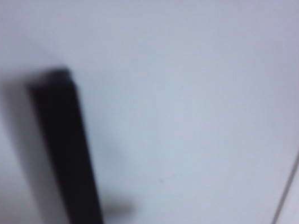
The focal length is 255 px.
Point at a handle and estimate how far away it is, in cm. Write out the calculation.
Position in the image: (69, 169)
Edges: (54, 178), (92, 166)
Size in the image = sqrt((92 - 54)**2 + (178 - 166)**2) = 40 px
True size ~ 1.7 cm
Distance = focal length * true size / size in the image = 255 * 1.7 / 40 = 10.8 cm
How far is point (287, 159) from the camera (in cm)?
11.8
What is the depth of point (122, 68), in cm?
8.7
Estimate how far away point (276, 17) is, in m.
0.082
